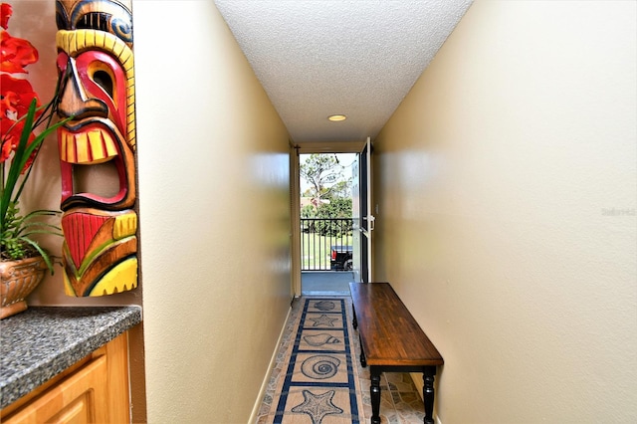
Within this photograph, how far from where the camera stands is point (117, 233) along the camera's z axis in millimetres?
683

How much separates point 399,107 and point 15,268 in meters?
2.67

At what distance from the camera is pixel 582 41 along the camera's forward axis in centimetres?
71

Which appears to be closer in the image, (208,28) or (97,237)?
(97,237)

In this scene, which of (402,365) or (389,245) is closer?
(402,365)

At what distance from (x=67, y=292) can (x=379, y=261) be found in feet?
11.4

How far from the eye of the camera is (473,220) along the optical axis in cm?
127

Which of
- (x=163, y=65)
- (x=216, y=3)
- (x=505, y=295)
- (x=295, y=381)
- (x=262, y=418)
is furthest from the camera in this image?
(x=295, y=381)

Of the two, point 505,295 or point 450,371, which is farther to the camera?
point 450,371

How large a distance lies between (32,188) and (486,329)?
1.57 meters

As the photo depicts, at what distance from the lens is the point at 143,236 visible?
752 mm

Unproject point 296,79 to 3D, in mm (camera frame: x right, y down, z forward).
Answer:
(-160, -951, 2016)

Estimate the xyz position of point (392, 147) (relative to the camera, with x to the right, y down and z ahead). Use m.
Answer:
(0.78, -0.67, 2.95)

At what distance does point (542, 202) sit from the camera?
848 mm

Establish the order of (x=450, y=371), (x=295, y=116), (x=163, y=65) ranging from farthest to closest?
(x=295, y=116)
(x=450, y=371)
(x=163, y=65)

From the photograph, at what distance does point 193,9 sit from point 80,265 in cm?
94

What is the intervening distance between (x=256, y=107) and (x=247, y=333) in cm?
145

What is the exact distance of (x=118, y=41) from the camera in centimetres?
68

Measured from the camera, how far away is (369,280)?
374cm

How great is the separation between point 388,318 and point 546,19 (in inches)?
76.2

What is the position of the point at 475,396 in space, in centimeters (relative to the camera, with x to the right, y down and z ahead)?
(70, 82, 125)

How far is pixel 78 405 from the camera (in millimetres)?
613

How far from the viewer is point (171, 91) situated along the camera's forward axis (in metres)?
0.89
